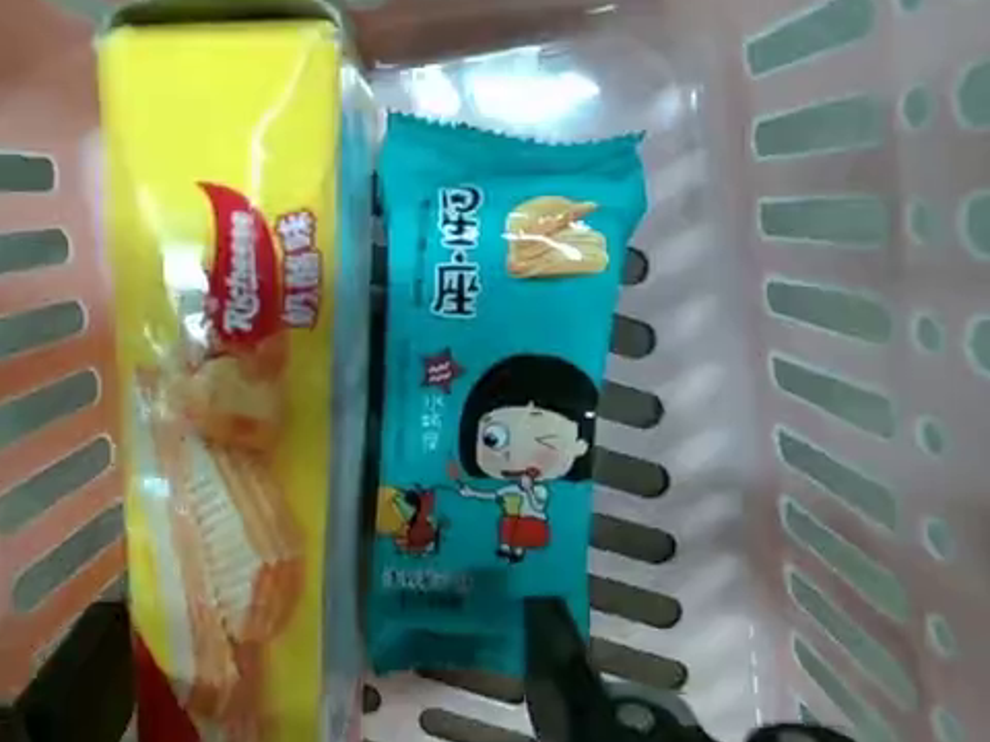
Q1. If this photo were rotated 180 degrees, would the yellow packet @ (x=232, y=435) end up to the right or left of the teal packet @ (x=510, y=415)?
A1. right

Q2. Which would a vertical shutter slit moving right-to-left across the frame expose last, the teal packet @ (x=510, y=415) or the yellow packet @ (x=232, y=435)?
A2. the yellow packet

